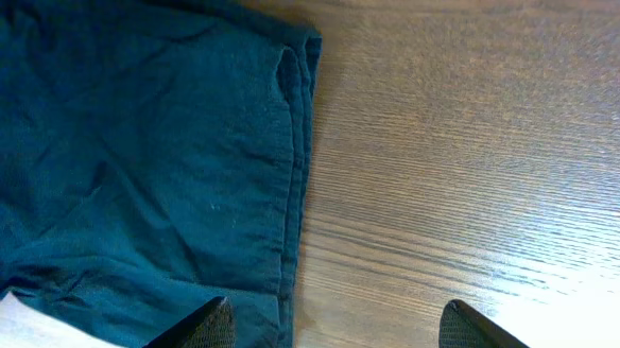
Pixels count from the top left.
1. Compute the x-y correction (tool frame, no approach) needed to point the gripper at the navy cloth at (156, 89).
A: left 132 mm, then up 34 mm
B: right 132 mm, then up 34 mm
C: left 132 mm, then down 34 mm
D: right 132 mm, then down 34 mm
A
2. How far forward of the tool tip is the navy cloth at (156, 89), along the tool axis?
A: 384 mm
B: 184 mm
C: 266 mm
D: 127 mm
B
